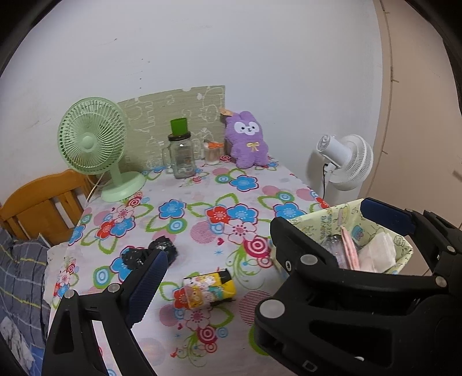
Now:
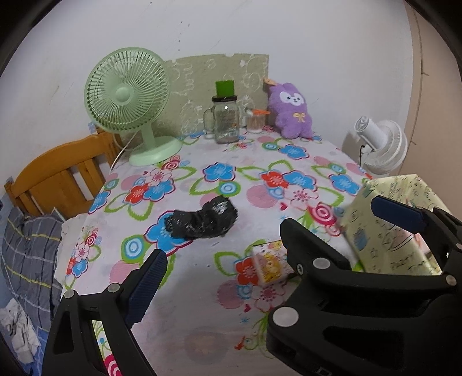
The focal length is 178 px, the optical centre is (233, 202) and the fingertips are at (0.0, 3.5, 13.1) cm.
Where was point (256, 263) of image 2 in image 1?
[185, 293]
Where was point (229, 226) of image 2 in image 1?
[171, 260]
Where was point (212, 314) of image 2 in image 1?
[155, 329]
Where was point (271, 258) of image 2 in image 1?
[197, 288]
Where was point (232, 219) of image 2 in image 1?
[171, 255]
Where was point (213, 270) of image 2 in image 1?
[157, 296]
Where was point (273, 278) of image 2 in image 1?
[196, 305]
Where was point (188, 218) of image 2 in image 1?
[138, 254]
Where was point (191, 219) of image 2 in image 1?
[141, 256]
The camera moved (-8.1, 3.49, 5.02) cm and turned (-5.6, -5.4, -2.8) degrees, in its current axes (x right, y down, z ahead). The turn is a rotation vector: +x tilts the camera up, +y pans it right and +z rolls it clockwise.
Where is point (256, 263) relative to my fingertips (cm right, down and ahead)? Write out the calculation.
In image 1: (185, 293)
Lens distortion: too large to triangulate
Depth by eye: about 20.0 cm
Right of the camera: about 2.8 cm
Down from the camera: about 7.3 cm
From the fingertips = (right, down, depth) - fingertips = (2.8, 7.3, 20.0) - (0.0, 3.5, 13.1) = (2.8, 3.8, 6.9) cm
Between the fingers? no
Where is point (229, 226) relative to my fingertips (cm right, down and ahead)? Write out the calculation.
In image 1: (171, 260)
Lens distortion: too large to triangulate
Depth by eye: about 25.3 cm
Right of the camera = (x - centre x) * depth / focal length = (229 - 233) * 25.3 / 178 = -0.6 cm
Down from the camera = (y - centre y) * depth / focal length = (226 - 202) * 25.3 / 178 = 3.4 cm
From the fingertips = (right, down, depth) - fingertips = (-0.6, 3.4, 25.3) - (0.0, 3.5, 13.1) = (-0.6, -0.1, 12.2) cm
Between the fingers? no
